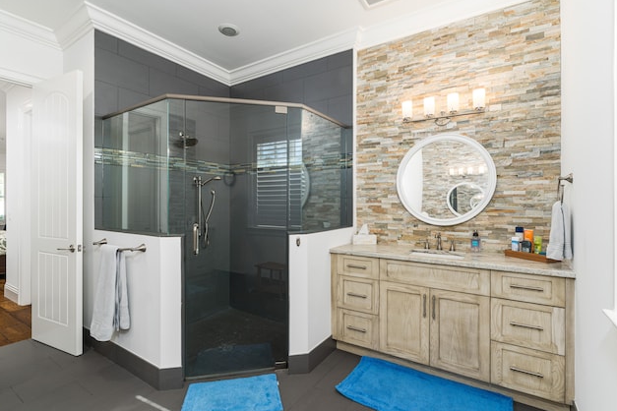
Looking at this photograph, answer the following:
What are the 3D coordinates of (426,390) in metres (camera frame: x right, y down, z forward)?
(0.82, 1.28, 2.07)

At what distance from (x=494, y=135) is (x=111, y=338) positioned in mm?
3535

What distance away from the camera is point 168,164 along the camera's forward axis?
7.26ft

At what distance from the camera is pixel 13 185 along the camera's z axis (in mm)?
3950

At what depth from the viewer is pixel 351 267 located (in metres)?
2.57

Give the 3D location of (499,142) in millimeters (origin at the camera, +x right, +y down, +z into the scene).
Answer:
(1552, -515, 2432)

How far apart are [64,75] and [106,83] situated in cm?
31

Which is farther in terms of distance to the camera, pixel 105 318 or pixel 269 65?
pixel 269 65

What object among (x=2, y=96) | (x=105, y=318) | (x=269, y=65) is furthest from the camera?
(x=2, y=96)

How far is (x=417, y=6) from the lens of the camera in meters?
2.62

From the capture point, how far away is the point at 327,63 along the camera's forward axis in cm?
317

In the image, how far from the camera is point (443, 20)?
264cm

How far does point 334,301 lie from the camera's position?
264cm

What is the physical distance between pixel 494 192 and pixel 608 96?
1.32 meters

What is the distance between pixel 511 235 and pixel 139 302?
2.92m

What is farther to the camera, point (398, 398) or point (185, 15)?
point (185, 15)

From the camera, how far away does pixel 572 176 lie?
1861 millimetres

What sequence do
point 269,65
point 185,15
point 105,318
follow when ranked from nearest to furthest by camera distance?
point 105,318, point 185,15, point 269,65

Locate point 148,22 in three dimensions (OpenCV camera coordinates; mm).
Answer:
(-1475, -1689, 2735)

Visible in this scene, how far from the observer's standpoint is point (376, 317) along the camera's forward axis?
245 centimetres

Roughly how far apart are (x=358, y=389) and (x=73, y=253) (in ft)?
8.35

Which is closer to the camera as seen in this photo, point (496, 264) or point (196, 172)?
point (496, 264)

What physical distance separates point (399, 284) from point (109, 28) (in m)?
3.32
